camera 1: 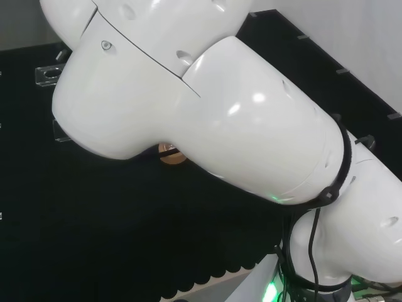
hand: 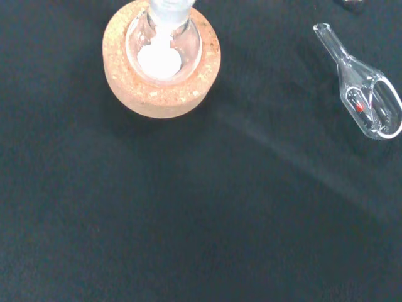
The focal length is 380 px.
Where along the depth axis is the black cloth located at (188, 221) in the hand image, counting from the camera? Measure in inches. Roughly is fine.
10 inches
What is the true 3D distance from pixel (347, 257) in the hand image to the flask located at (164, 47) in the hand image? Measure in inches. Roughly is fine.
8 inches
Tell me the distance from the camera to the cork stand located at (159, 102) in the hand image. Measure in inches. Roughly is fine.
10 inches
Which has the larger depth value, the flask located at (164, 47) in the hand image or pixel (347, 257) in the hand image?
Pixel (347, 257) in the hand image
